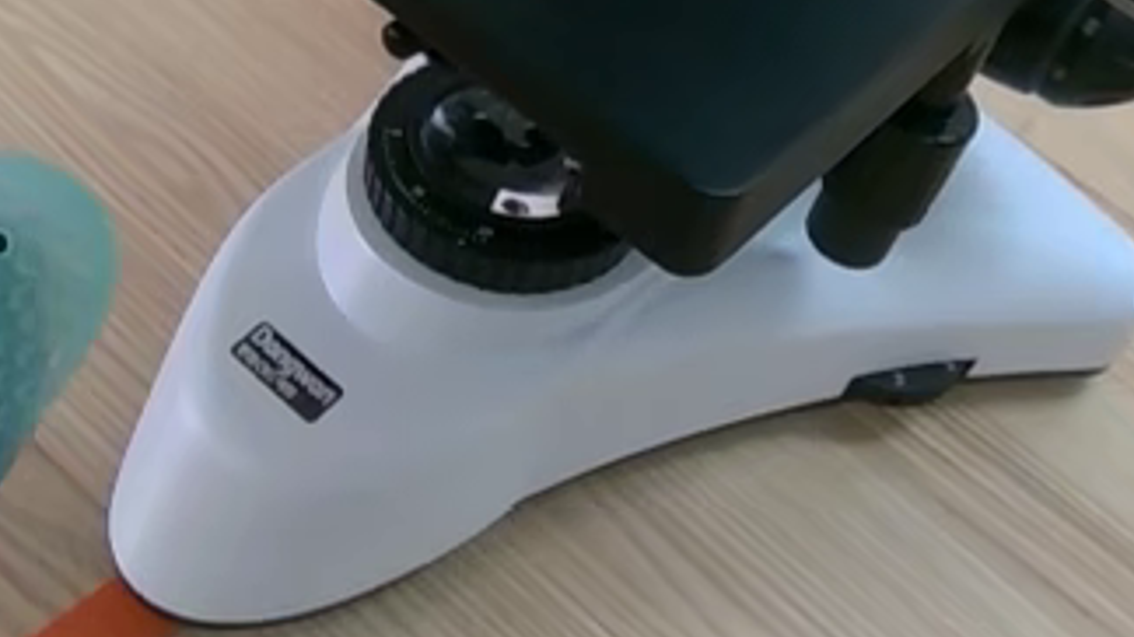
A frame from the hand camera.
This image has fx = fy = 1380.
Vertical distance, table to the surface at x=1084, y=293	4 centimeters.
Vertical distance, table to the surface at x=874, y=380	2 centimeters.
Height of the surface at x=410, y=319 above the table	7 centimeters.
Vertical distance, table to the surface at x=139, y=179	0 centimeters.
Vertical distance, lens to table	30 centimeters.
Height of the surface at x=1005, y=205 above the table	6 centimeters.
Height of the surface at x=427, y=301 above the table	7 centimeters.
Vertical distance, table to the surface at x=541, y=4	18 centimeters.
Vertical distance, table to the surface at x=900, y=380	2 centimeters.
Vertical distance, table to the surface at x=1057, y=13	13 centimeters.
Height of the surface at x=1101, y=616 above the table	0 centimeters.
